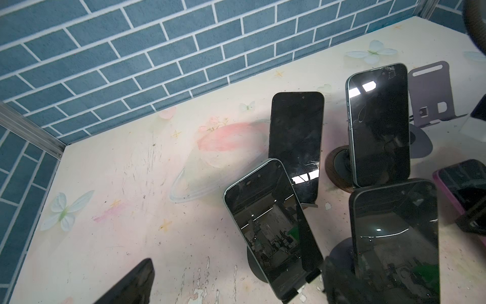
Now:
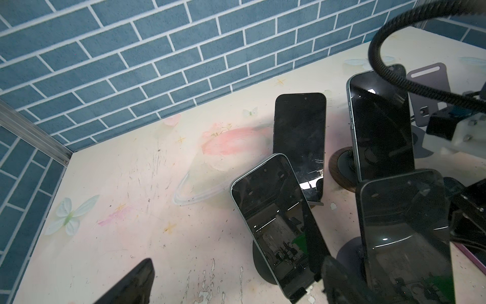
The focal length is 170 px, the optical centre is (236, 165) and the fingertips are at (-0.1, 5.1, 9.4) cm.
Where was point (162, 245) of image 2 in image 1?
[157, 242]
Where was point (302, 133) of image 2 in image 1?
[299, 133]
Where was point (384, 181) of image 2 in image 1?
[378, 190]
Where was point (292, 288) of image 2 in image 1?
[284, 289]
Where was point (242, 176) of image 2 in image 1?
[236, 182]
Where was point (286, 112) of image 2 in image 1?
[283, 111]
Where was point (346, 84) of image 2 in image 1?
[346, 84]
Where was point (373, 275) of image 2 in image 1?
[362, 269]
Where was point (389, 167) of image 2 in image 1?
[385, 169]
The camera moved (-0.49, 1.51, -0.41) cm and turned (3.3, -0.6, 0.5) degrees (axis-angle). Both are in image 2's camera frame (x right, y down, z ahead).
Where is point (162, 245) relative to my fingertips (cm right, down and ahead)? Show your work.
Same point in image 1: (157, 242)
Lens distortion: small
Without the rotation = (157, 242) rotated by (-3.3, 0.6, -0.5) degrees = (158, 254)
Parallax in y = 254 - 245 = 9 px, too small to triangulate
Depth ≈ 30.1 cm
Right of the camera ≈ -13.1 cm
Down from the camera ≈ 13.0 cm
From the fingertips = (right, down, depth) - fingertips = (-13.1, 13.0, 30.1) - (-0.1, 5.1, 9.4) = (-13.0, 7.9, 20.7) cm
Between the fingers? no
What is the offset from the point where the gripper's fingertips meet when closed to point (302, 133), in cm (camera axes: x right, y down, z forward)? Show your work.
Same point in image 1: (299, 133)
Lens distortion: small
Without the rotation = (299, 133) rotated by (-3.3, 0.6, -0.5) degrees = (300, 142)
Parallax in y = 142 - 133 = 9 px, too small to triangulate
Depth ≈ 24.8 cm
Right of the camera ≈ 9.7 cm
Down from the camera ≈ -4.5 cm
From the fingertips = (right, down, depth) - fingertips = (9.7, -4.5, 24.8) - (-0.1, 5.1, 9.4) = (9.8, -9.6, 15.4) cm
Between the fingers? no
